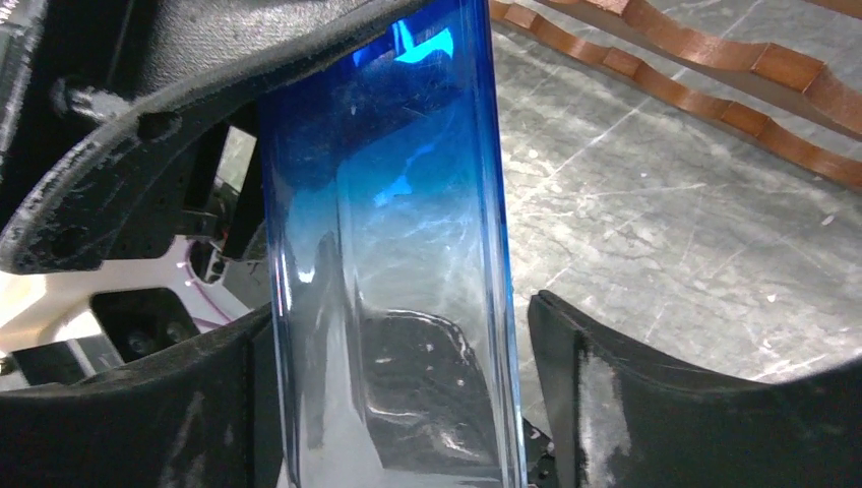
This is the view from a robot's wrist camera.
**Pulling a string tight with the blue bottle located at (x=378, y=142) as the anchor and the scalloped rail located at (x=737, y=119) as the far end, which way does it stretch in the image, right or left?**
right

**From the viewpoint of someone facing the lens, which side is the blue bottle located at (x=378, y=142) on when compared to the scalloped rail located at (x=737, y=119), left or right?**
right

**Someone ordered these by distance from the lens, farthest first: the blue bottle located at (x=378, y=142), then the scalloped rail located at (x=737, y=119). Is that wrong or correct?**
wrong

